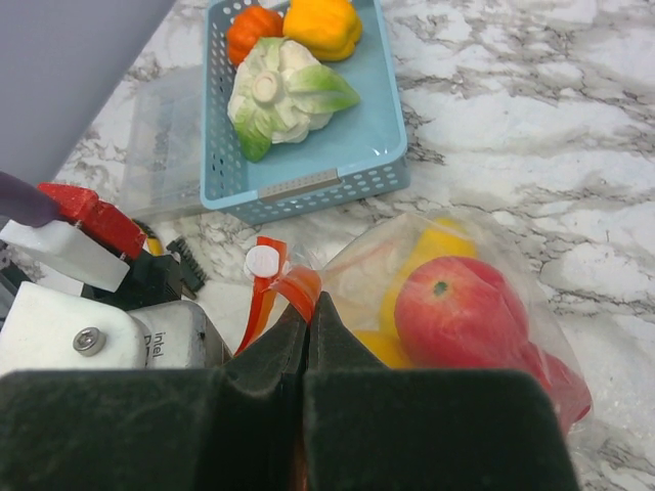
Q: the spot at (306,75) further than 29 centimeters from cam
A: Yes
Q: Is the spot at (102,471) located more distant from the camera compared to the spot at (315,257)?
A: No
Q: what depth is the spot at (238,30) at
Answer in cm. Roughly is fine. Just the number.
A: 47
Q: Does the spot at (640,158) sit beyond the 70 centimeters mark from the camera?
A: No
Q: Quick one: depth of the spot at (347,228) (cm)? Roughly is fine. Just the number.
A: 43
